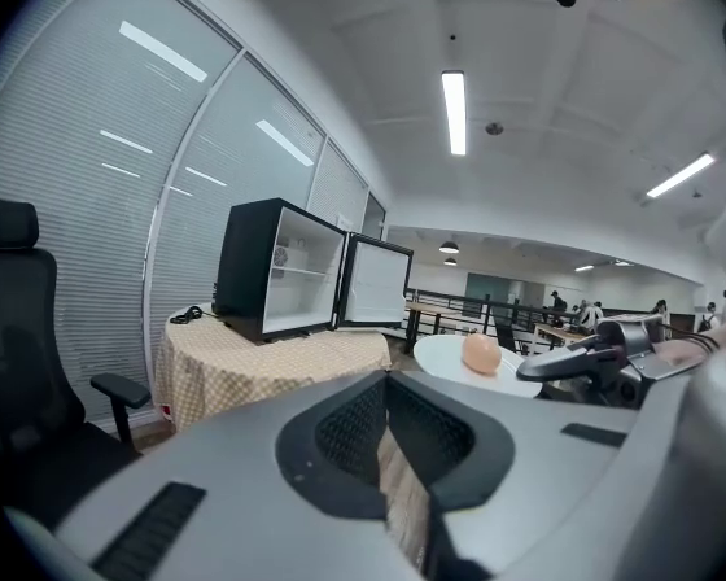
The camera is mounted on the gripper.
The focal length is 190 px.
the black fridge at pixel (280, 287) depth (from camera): 89.8 cm
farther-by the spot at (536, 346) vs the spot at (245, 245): 205.4 cm
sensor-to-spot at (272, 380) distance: 45.4 cm
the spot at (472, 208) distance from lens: 289.3 cm
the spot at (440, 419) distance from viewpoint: 6.8 cm
